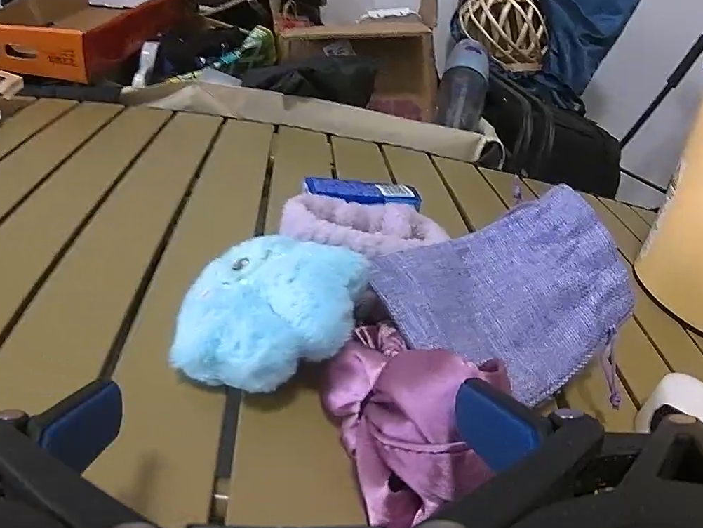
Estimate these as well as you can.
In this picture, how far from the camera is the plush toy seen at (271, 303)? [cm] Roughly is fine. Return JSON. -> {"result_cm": 23}
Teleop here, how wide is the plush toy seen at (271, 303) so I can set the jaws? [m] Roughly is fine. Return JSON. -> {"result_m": 0.08}
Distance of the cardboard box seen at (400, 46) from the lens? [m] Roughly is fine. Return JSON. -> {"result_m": 0.71}
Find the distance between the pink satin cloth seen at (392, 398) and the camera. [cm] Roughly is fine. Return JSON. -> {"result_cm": 18}
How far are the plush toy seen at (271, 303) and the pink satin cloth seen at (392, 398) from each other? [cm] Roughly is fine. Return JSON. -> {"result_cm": 7}
